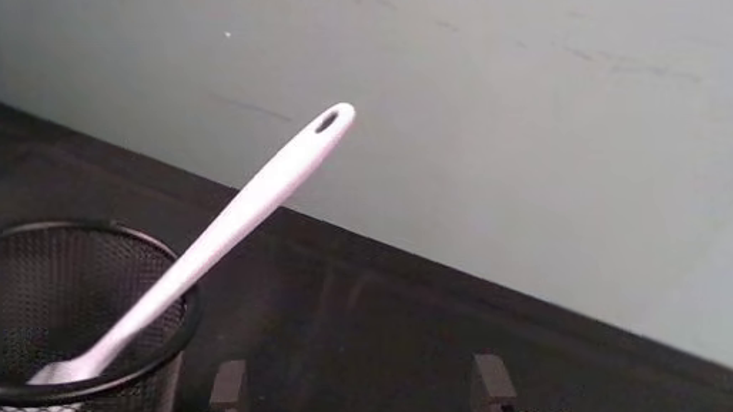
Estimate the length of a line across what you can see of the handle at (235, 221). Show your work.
Real size: about 13.6 cm
Opposite edges: (92, 365), (351, 106)
Size in pixels = sqrt((351 - 92)^2 + (365 - 106)^2) = 366 px
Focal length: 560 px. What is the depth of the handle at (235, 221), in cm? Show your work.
Distance from the camera = focal length * real size / size in pixels = 560 * 13.6 / 366 = 20.8 cm
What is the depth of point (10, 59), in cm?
86.9
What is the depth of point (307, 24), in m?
0.710
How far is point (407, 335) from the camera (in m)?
0.367
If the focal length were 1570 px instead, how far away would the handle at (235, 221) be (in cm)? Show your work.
Distance from the camera = focal length * real size / size in pixels = 1570 * 13.6 / 366 = 58.3 cm
